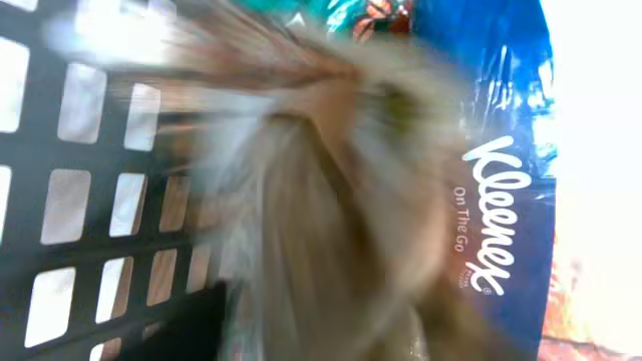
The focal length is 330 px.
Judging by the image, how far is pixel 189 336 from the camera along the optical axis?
72mm

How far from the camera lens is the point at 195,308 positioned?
0.245 feet
